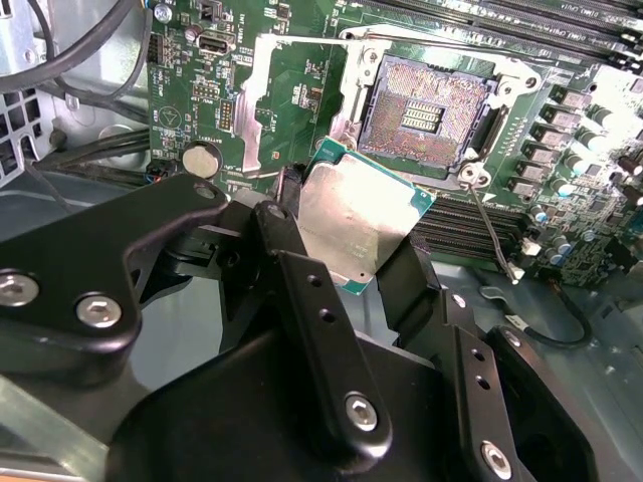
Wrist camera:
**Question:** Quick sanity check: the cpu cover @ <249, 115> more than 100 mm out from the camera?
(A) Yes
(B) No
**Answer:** (A) Yes

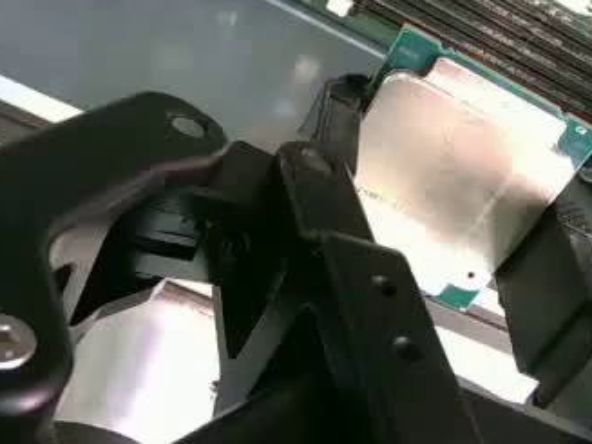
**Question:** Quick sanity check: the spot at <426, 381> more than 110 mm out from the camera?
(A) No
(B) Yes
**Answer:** (A) No

